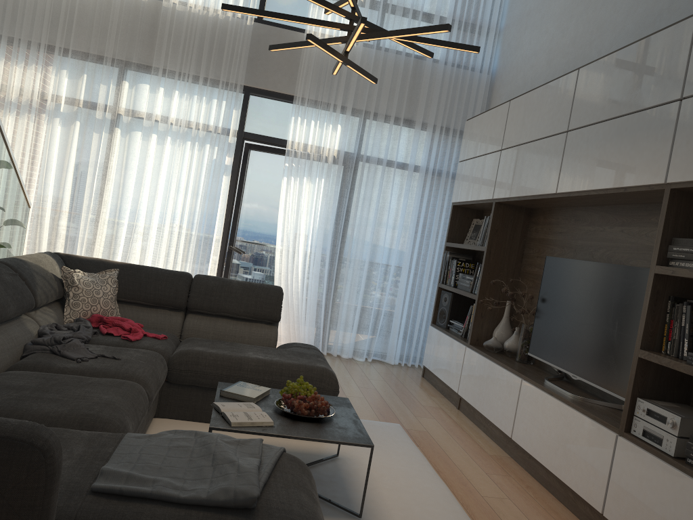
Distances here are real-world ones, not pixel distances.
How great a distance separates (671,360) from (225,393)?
2.01 m

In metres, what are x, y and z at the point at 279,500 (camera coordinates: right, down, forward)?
(-0.20, 0.70, 1.74)

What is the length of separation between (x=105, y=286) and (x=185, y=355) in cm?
87

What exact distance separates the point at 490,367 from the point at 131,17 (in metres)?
4.45

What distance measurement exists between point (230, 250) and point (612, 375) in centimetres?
400

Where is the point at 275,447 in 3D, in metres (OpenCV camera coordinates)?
(-0.25, 0.66, 2.12)

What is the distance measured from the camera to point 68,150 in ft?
18.0

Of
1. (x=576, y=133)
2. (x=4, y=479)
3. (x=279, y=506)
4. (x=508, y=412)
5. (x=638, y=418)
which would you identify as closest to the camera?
(x=4, y=479)

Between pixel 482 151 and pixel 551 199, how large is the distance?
1332 mm

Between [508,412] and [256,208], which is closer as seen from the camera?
[508,412]

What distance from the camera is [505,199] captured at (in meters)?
4.52

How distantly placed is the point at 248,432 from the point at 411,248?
376 cm

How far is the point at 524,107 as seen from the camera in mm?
4421

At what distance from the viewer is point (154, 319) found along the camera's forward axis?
13.2ft

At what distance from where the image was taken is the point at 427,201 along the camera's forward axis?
242 inches

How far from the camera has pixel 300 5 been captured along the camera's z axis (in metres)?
5.99

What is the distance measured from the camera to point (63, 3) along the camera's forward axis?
534cm

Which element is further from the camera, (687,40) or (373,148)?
(373,148)

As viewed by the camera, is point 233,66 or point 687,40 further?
point 233,66

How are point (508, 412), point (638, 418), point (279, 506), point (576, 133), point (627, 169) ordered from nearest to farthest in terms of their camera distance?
point (279, 506), point (638, 418), point (627, 169), point (576, 133), point (508, 412)

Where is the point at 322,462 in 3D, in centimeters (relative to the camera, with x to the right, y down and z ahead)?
(-13, 107, 317)

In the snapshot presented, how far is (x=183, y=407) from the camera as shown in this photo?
342cm

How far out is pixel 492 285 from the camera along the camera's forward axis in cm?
476
